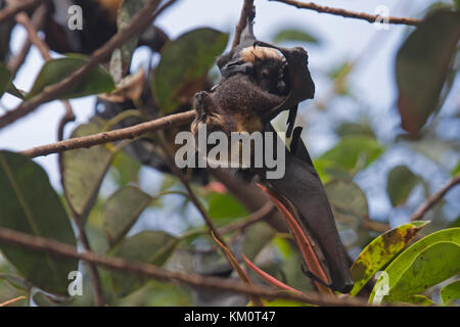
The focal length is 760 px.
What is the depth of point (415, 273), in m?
0.798
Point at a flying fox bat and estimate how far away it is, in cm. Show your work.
Pixel: (253, 111)
Edges: (248, 17), (347, 291)
Size in pixels = sqrt((347 - 248)^2 + (291 - 17)^2) = 291 px
Physical size ≈ 31.5 cm
Distance = focal length * physical size / size in pixels = 760 * 31.5 / 291 = 82.3 cm
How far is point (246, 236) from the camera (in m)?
1.191
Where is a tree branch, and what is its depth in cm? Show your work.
Pixel: (112, 135)
Edges: (23, 153), (194, 117)
Size in pixels = sqrt((194 - 23)^2 + (153 - 117)^2) = 175 px
Physical size ≈ 18.4 cm
Distance = focal length * physical size / size in pixels = 760 * 18.4 / 175 = 79.9 cm
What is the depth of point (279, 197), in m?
0.847
